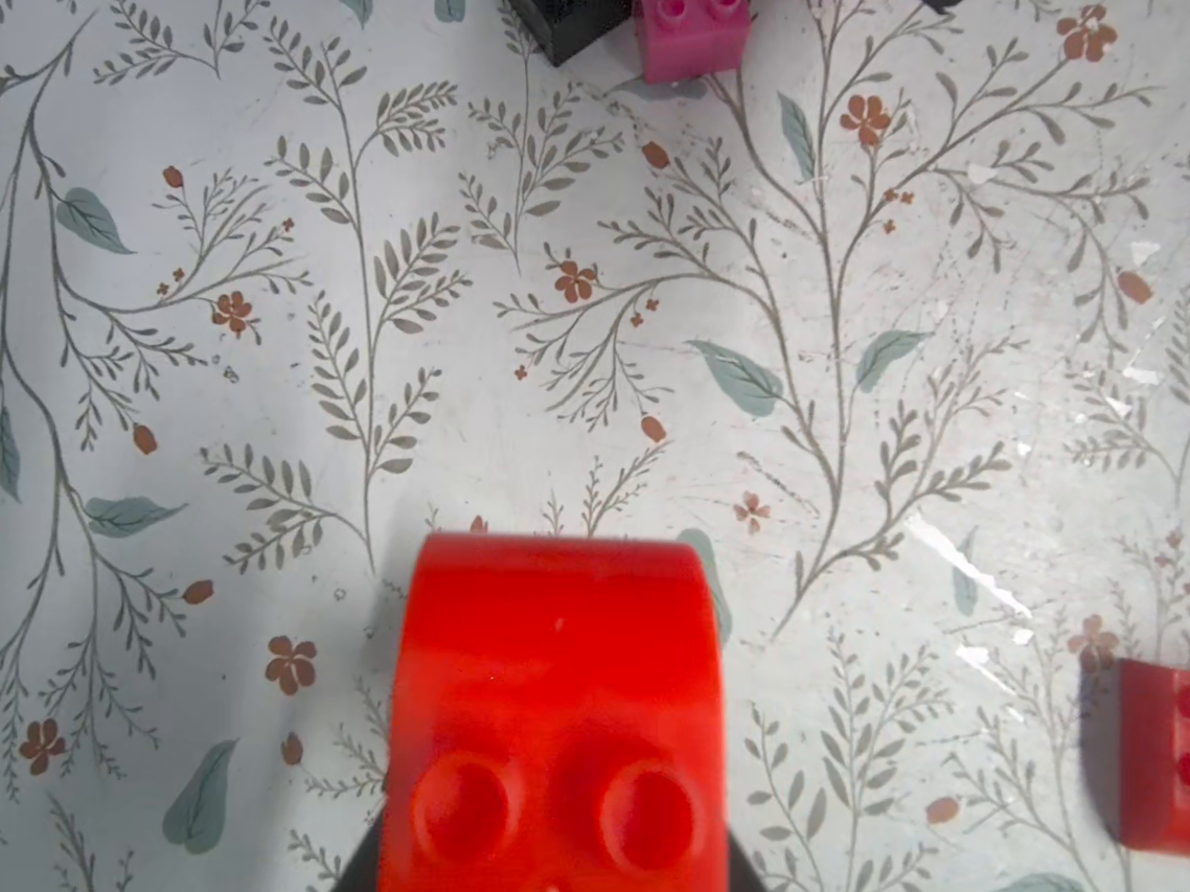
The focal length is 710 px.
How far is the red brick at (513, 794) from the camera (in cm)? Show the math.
Actual size ≈ 3.2 cm
Endpoints: (387, 794), (725, 794)
Apparent size = 725 − 387 = 338 px
Distance = focal length × actual size / apparent size = 710 × 3.2 / 338 = 6.7 cm
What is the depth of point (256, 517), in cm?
22.5
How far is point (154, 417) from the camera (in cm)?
23.2
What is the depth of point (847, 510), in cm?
21.3
